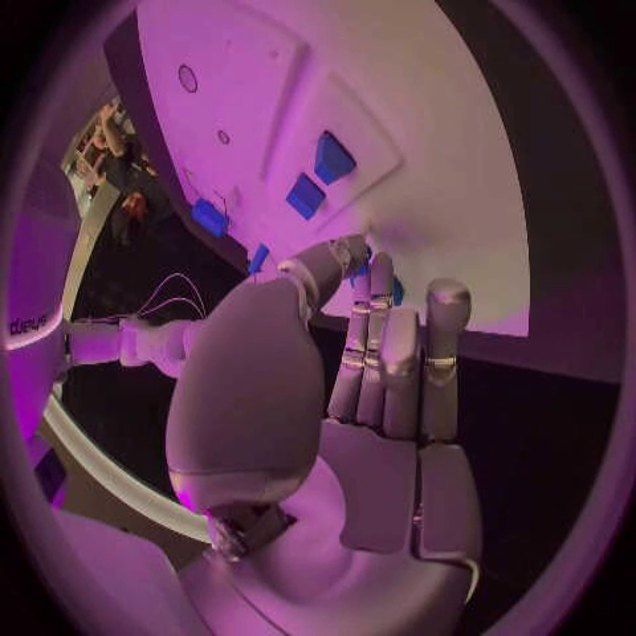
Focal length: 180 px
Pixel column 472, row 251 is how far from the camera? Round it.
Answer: 9 cm
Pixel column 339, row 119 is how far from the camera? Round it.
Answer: 7 cm
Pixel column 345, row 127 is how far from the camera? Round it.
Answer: 7 cm
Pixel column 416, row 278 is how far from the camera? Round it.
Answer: 15 cm
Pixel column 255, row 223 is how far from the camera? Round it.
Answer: 23 cm
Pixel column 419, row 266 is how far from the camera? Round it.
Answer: 14 cm
